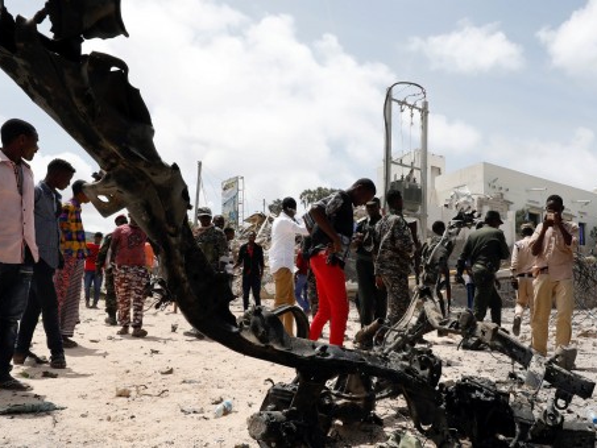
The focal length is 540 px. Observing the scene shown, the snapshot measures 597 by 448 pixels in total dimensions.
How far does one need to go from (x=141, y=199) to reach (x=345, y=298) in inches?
127

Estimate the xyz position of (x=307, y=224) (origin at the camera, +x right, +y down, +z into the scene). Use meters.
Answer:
(0.09, 0.01, 5.40)

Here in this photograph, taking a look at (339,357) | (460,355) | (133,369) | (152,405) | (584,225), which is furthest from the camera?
(584,225)

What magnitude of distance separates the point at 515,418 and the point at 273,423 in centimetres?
110

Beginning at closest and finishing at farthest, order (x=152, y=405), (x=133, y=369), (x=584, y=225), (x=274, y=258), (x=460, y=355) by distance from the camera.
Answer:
(x=152, y=405)
(x=133, y=369)
(x=460, y=355)
(x=274, y=258)
(x=584, y=225)

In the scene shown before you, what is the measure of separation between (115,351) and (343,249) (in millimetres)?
2897

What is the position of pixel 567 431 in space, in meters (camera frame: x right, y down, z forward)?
(1.20, 0.93, 2.50)

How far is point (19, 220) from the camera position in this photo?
3765 millimetres

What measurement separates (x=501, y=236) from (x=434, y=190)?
120 ft

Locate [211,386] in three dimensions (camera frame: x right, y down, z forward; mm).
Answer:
(-648, 1211, 4001)

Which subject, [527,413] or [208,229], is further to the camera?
[208,229]

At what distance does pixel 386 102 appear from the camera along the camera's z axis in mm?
15576

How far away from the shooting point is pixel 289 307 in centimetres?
260

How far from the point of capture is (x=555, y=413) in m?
2.51

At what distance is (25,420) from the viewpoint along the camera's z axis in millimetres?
3010

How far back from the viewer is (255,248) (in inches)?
394

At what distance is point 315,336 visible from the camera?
5.00 m

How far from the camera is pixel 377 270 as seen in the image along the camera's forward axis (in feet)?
18.1

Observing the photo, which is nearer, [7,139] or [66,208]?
[7,139]

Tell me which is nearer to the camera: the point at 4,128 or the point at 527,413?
the point at 527,413

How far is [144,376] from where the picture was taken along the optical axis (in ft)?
14.7

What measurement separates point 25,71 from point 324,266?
3.55 metres

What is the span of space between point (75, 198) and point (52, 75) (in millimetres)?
4900
